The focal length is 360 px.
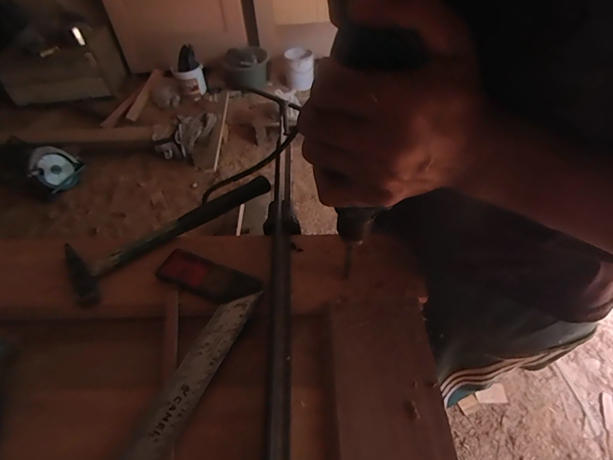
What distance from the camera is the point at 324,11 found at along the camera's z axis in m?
2.025

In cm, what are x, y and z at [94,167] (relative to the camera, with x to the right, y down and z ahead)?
(-98.7, -29.1, 168.6)

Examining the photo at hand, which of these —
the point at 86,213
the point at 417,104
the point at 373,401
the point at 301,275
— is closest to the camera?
the point at 417,104

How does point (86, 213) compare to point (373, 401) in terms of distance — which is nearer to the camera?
point (373, 401)

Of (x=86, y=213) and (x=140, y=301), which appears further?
(x=86, y=213)

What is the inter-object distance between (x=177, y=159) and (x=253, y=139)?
0.391m

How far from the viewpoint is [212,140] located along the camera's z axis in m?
1.704

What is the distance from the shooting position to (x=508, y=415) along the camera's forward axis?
1.025 m

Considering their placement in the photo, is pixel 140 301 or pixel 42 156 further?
pixel 42 156

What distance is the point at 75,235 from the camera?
139.9cm

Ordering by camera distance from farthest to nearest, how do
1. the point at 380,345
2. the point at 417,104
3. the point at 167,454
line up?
the point at 380,345 > the point at 167,454 > the point at 417,104

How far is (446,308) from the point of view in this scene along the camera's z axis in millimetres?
459

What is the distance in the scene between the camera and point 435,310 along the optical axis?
0.472 meters

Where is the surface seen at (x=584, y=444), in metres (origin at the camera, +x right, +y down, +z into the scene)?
(0.753, 0.580, 0.981)

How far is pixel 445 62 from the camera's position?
192 mm

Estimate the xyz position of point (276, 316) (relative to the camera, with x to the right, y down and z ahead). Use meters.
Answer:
(-0.033, 0.093, 0.391)

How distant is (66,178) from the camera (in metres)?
1.609

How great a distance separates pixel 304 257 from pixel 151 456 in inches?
9.76

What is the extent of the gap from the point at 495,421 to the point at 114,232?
4.908 feet

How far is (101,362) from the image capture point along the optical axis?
1.185 feet

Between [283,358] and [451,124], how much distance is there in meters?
0.265

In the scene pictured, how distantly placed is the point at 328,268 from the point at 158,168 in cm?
155.3

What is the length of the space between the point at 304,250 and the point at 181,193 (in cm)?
130.0
